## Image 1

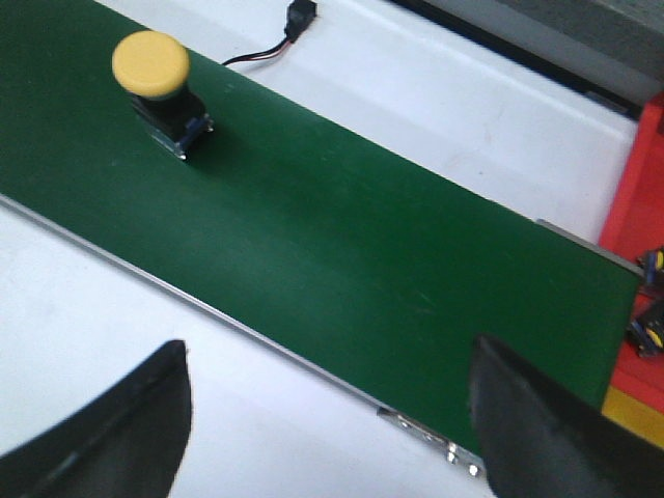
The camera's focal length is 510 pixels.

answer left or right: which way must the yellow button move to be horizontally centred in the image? right
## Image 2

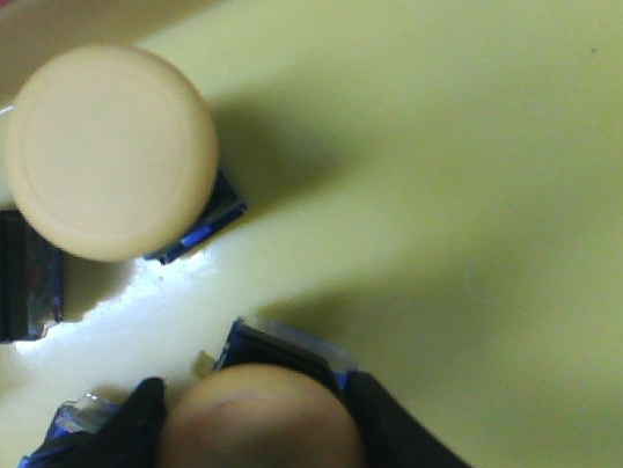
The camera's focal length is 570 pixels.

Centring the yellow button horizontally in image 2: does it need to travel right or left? right
